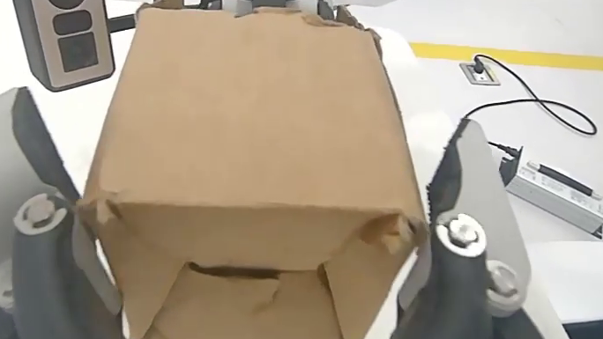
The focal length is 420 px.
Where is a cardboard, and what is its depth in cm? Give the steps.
Pixel: (250, 205)
Opposite edges: (93, 161), (422, 207)
Span in the image = sqrt((422 - 93)**2 + (207 - 161)**2) = 332 px
Actual span ~ 7.3 cm
Distance from the camera = focal length * actual span / span in the image = 420 * 7.3 / 332 = 9.2 cm
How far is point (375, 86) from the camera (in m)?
0.111
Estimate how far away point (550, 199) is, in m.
1.107
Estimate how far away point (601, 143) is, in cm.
136.3
